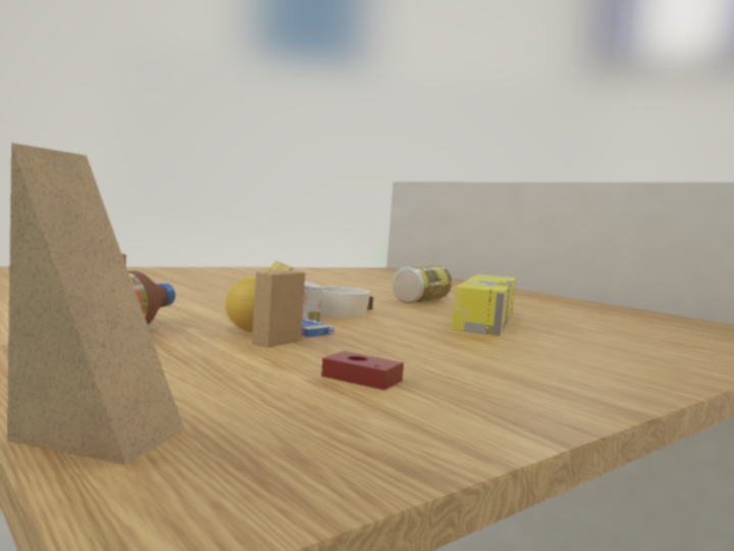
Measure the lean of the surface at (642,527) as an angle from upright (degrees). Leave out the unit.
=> 0
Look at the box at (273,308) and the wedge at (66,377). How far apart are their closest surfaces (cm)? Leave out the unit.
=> 24
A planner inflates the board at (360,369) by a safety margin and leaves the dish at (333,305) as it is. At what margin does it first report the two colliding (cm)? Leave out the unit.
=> 28
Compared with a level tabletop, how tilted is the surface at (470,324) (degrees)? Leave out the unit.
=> 90
